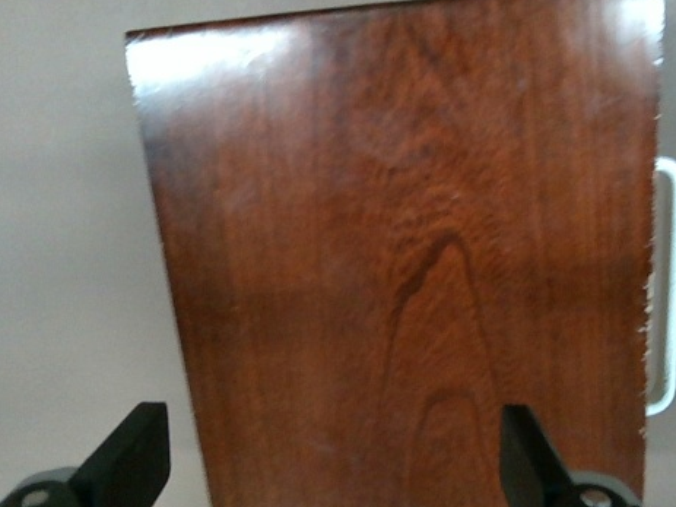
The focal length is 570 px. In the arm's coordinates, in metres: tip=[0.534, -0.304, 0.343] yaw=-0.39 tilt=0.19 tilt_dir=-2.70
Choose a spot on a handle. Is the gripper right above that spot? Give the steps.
Handle: pixel (672, 173)
Spot straight below the gripper: (383, 278)
Error right in the image ~ 0.163 m
Error up in the image ~ 0.048 m
Image right, in the arm's axes = (cos(yaw), sin(yaw)) = (cos(-0.39), sin(-0.39)) = (0.925, -0.380)
Image up, in the arm's axes = (-sin(yaw), cos(yaw)) = (0.380, 0.925)
Move = error right * image right + error up * image up = 0.163 * (0.925, -0.380) + 0.048 * (0.380, 0.925) = (0.169, -0.018) m
Target = tip + move = (0.534, -0.304) + (0.169, -0.018) = (0.703, -0.322) m
Distance to move = sqrt(0.169**2 + (-0.018)**2) = 0.170 m
Lined up (within 0.02 m)? 0.170 >= 0.02, so no
